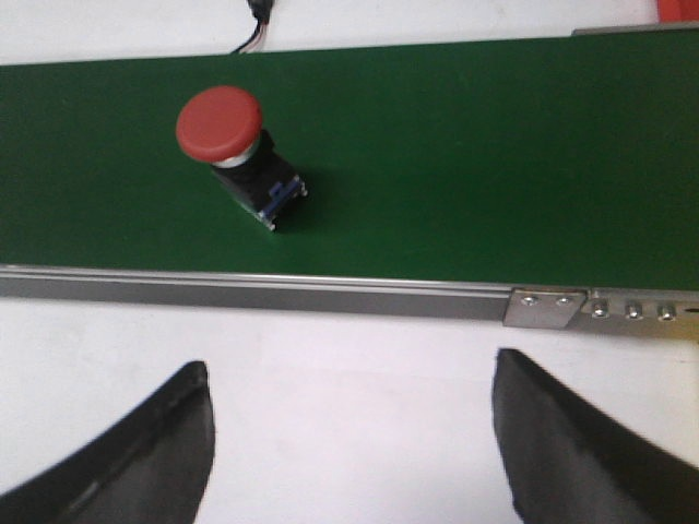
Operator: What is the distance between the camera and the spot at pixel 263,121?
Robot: Maybe 31.6 centimetres.
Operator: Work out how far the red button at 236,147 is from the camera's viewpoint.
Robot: Depth: 21.4 centimetres.
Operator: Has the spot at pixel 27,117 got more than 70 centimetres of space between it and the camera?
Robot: no
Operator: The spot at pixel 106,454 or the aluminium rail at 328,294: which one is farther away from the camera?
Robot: It would be the aluminium rail at 328,294.
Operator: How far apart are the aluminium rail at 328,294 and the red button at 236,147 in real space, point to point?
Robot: The distance is about 10.8 centimetres.
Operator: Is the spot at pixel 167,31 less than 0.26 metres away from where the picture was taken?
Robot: no
